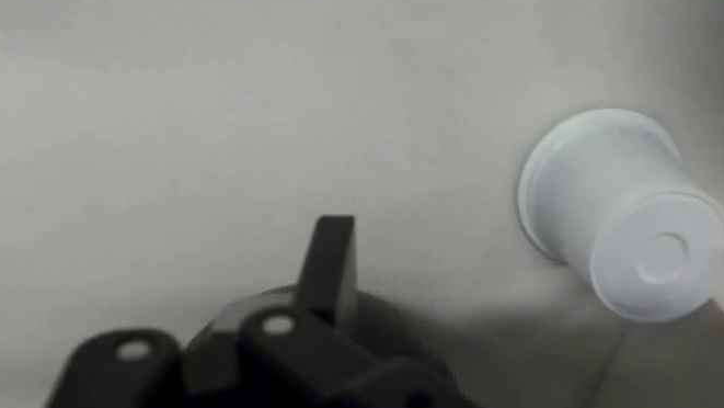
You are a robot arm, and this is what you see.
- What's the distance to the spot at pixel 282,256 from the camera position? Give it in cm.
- About 24.0cm
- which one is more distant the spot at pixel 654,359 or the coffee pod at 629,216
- The spot at pixel 654,359
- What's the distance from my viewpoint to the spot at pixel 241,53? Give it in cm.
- About 21.3cm
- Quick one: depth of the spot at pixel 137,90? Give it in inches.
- About 8.5in
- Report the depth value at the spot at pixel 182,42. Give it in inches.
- About 8.3in
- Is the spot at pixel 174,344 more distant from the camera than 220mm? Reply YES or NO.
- NO
